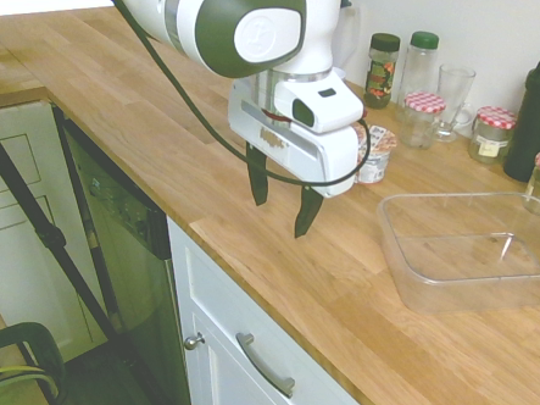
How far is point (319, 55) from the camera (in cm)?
48.6
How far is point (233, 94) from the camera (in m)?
0.592
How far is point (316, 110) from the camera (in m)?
0.479
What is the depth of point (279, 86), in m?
0.490
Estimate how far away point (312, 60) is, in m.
0.483
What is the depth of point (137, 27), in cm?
46.5
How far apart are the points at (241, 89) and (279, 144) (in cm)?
8.4
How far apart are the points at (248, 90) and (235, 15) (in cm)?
18.9
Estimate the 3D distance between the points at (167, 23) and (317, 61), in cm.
14.8
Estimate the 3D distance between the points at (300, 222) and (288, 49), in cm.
23.2
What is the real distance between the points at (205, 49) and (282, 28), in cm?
6.9
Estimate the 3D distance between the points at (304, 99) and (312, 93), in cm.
1.4
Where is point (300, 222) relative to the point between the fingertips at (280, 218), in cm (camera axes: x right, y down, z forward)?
2.9, 0.5, -4.9
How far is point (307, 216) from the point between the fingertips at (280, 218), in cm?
6.7
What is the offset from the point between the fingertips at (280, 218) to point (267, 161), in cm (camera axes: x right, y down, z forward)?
-1.6, -7.6, -1.8
